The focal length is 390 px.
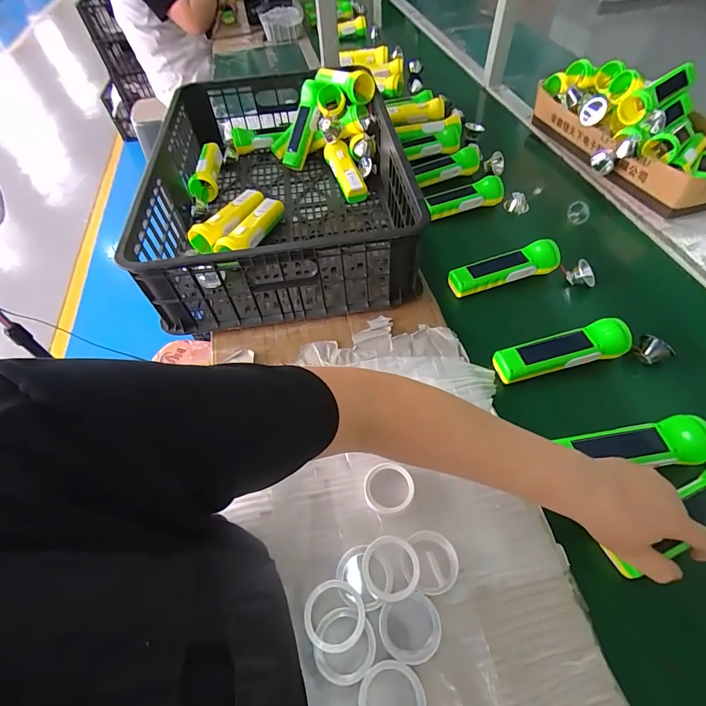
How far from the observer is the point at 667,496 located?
0.320m

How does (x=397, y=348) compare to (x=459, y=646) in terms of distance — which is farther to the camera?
(x=397, y=348)

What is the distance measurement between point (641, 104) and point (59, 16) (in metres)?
1.786

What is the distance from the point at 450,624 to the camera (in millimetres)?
342

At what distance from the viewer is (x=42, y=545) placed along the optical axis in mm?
150

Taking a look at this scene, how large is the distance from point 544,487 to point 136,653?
30.4 centimetres

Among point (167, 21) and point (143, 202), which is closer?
point (143, 202)

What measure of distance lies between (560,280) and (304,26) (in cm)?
86.1

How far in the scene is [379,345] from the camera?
52.5 cm

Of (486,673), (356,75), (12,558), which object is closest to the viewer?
(12,558)

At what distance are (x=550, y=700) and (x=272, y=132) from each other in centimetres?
87.0

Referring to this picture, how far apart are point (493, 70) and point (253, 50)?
55.2 centimetres

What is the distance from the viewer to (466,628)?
34.0 cm

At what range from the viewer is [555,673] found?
0.321m

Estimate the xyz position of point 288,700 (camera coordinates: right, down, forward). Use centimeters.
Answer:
(-4.0, 21.3, 23.8)

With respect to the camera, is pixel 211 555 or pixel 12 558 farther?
pixel 211 555

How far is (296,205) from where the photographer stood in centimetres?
69.4

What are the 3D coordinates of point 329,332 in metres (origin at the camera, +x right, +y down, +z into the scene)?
(-0.033, -0.029, 0.548)

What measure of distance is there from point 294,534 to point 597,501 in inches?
11.01

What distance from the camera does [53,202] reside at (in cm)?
187.9

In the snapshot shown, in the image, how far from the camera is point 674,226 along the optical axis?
0.598m

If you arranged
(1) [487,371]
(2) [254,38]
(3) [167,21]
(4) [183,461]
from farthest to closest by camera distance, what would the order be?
(2) [254,38]
(3) [167,21]
(1) [487,371]
(4) [183,461]

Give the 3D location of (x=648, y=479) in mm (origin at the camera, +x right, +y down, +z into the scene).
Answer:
(247, 106, 323)
